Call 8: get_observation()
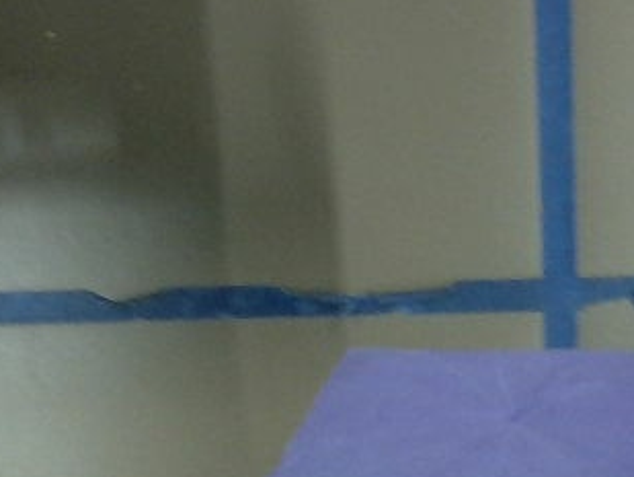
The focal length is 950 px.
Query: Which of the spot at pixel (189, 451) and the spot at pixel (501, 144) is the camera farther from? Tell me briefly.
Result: The spot at pixel (189, 451), by depth.
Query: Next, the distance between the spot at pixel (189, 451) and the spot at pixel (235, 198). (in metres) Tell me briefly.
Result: About 0.079 m.
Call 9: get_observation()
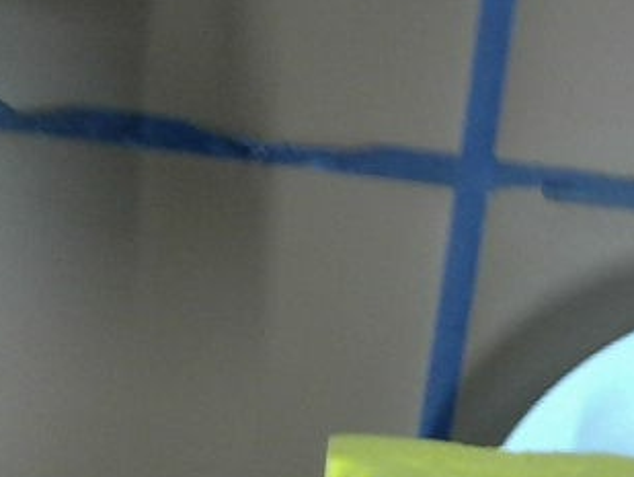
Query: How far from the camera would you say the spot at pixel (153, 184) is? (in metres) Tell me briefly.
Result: 0.280 m or so.
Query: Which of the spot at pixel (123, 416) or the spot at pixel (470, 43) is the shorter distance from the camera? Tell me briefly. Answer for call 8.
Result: Going with the spot at pixel (470, 43).
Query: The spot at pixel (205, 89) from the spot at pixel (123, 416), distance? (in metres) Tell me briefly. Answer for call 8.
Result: The distance is about 0.102 m.
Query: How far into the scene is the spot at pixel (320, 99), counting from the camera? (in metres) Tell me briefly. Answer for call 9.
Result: I'd estimate 0.268 m.
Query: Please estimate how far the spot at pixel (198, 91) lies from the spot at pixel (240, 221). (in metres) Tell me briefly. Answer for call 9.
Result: ~0.039 m
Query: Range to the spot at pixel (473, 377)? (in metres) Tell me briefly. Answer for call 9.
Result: Somewhere near 0.284 m.
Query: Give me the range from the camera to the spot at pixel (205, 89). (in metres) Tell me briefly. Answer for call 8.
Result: The camera is 0.262 m from the spot at pixel (205, 89).
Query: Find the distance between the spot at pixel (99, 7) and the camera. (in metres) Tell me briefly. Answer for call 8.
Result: Maybe 0.261 m.
